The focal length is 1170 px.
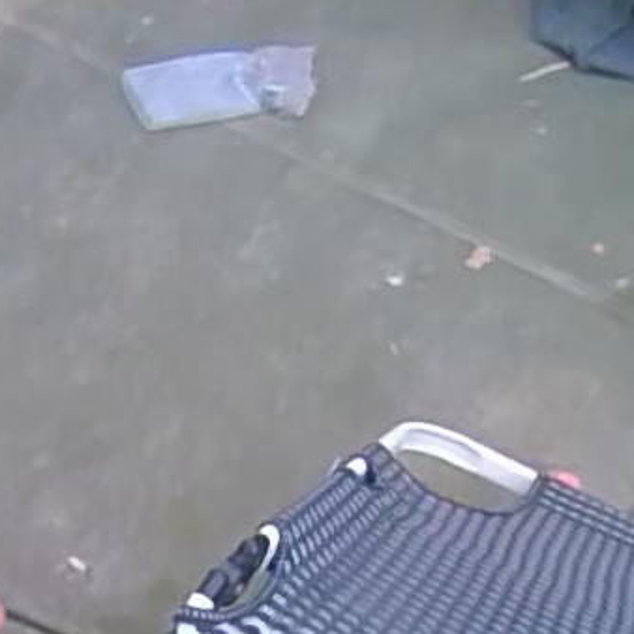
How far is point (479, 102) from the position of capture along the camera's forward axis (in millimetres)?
1622

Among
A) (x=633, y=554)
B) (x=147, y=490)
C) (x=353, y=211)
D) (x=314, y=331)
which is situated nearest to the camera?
(x=633, y=554)

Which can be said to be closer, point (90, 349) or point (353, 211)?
point (90, 349)

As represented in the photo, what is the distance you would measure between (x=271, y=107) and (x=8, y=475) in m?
0.65

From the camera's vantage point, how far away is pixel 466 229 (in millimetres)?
1462

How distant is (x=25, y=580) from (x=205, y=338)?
13.83 inches

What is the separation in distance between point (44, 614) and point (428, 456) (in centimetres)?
39.9

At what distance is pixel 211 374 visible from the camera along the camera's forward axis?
4.255 ft

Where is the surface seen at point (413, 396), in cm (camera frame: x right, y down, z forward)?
(10.7, 9.0, 130.2)

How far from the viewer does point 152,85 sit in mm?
1592

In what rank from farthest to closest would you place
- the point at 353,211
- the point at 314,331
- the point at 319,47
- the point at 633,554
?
1. the point at 319,47
2. the point at 353,211
3. the point at 314,331
4. the point at 633,554

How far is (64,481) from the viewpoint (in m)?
1.21

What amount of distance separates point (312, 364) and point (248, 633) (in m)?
0.65

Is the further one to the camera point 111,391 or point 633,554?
point 111,391

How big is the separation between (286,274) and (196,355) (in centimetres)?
17.2

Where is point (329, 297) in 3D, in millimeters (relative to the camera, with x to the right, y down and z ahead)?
(14, -22, 1382)

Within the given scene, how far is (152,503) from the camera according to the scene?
3.967 ft

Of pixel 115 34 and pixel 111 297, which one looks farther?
pixel 115 34

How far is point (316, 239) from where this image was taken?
1.46 meters

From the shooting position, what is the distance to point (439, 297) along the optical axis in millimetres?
1389

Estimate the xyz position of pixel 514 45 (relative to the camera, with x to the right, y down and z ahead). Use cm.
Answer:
(27.6, -37.7, 168.2)

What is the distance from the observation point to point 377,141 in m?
1.56

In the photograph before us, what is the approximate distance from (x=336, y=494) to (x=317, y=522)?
0.210ft
